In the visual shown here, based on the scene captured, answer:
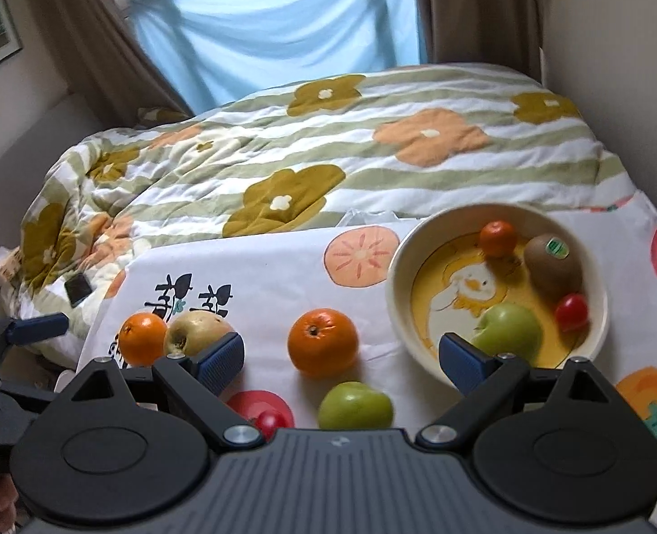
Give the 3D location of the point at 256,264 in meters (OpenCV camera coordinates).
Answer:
(-0.083, -0.003, 0.385)

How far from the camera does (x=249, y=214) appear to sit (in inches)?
30.72

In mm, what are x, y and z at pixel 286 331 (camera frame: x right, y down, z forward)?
(-40, 62, 318)

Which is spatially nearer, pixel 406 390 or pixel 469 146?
pixel 406 390

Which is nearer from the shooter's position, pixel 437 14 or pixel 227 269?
pixel 227 269

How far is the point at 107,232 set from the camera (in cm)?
90.8

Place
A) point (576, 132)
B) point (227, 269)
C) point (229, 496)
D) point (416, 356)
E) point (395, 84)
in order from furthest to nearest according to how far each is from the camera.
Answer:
point (395, 84) > point (576, 132) > point (227, 269) > point (416, 356) > point (229, 496)

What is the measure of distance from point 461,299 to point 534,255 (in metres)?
0.078

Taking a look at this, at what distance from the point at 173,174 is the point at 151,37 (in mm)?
944

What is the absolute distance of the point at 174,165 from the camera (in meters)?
1.023

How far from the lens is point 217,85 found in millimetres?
1453

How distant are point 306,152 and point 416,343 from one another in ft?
2.336

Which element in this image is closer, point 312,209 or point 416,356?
point 416,356

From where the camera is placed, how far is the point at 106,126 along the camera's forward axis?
140.7cm

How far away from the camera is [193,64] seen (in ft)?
4.458

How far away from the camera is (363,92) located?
1014 mm

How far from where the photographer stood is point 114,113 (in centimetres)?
140.3

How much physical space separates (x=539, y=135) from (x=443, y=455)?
90.5 cm

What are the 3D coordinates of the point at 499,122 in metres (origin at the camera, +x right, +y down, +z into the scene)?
(0.468, -0.396, 0.775)

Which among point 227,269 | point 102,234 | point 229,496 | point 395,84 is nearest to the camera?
point 229,496

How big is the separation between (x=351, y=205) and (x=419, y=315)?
422 millimetres

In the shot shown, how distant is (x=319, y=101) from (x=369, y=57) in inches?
21.15

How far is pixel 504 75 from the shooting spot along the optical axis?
0.970m
